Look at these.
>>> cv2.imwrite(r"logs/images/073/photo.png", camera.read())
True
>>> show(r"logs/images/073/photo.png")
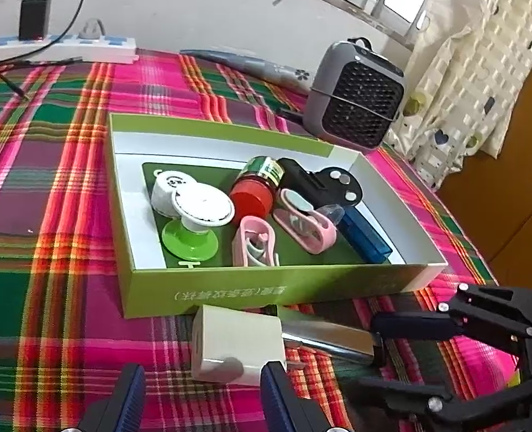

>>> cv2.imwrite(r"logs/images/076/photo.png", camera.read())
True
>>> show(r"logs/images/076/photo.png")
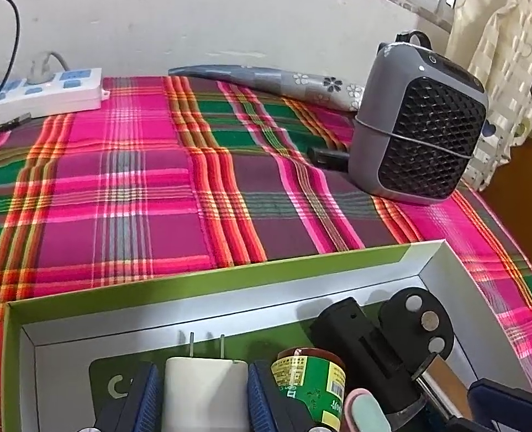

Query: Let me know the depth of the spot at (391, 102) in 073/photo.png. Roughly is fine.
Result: Around 39 centimeters.
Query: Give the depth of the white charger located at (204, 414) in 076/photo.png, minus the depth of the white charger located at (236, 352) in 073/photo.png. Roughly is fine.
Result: -4 centimeters.
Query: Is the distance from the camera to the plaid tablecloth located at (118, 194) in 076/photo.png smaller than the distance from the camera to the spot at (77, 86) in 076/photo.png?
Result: Yes.
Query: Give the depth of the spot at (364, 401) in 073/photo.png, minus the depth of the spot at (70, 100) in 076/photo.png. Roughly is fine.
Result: -12 centimeters.
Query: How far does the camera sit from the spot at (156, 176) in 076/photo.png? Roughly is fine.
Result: Around 23 centimeters.
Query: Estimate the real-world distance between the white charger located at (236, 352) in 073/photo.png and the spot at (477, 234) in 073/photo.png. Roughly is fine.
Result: Around 113 centimeters.
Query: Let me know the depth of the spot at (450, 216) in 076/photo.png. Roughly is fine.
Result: Around 31 centimeters.
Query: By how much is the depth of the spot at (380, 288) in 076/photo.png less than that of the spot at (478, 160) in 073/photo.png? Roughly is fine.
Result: 79 centimeters.
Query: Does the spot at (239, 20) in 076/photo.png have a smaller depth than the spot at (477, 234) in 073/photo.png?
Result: Yes.
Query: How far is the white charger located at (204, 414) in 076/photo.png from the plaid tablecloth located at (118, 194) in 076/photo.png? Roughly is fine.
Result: Around 16 centimeters.
